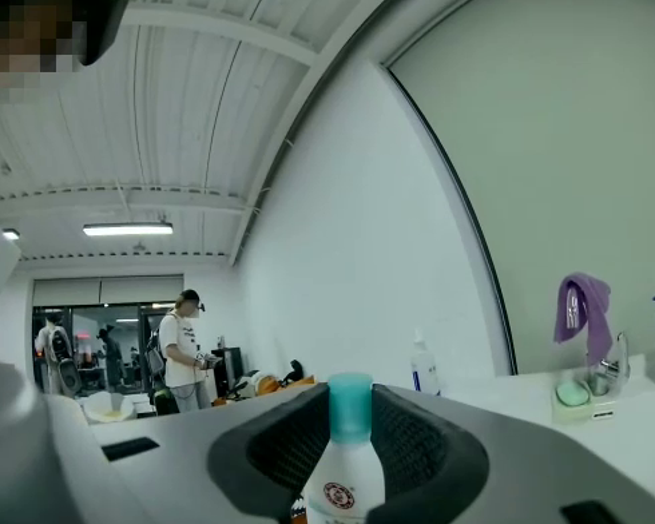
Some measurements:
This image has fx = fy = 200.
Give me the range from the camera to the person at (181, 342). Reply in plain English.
In camera coordinates, the person at (181, 342) has a depth of 129.7 cm.
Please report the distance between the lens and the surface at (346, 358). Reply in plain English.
The depth of the surface at (346, 358) is 95.2 cm.
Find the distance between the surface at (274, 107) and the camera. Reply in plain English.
The range from the camera to the surface at (274, 107) is 163.7 cm.
